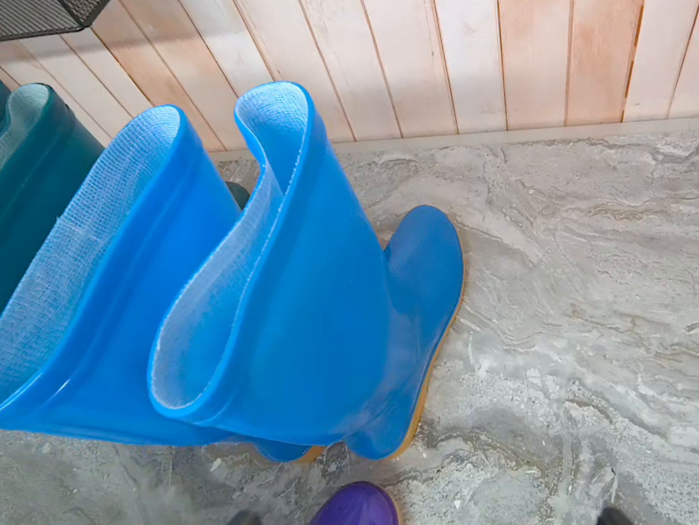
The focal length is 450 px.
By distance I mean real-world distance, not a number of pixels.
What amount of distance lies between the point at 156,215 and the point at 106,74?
0.516m

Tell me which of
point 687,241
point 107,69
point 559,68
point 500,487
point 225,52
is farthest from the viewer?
point 107,69

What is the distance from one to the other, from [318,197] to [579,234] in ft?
1.057

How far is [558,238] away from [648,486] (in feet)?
0.743

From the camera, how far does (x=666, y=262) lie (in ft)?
1.257

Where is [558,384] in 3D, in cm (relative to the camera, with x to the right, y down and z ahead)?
(18.6, 10.1, 37.3)

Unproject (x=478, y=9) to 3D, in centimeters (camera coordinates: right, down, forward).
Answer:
(13.4, -24.1, 45.5)

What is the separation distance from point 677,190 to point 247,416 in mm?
449

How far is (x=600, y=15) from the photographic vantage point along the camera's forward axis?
417 millimetres

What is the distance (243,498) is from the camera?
0.439 meters

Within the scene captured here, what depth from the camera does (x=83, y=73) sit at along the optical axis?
0.687 metres

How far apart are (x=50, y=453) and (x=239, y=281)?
0.478 metres

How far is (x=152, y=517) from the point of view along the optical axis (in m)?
0.466

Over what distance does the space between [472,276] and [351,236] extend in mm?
235

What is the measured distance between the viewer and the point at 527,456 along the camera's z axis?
1.168 ft

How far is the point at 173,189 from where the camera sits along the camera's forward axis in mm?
261

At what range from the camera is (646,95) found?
46.0cm

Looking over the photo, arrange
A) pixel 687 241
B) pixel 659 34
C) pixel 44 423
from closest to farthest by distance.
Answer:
pixel 44 423 → pixel 687 241 → pixel 659 34

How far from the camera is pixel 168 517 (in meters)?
0.459

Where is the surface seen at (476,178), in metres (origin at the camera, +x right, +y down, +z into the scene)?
(0.150, -0.092, 0.513)

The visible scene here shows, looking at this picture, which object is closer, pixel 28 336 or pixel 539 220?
pixel 28 336

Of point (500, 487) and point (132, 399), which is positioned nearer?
point (132, 399)

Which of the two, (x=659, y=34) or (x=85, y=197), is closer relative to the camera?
(x=85, y=197)
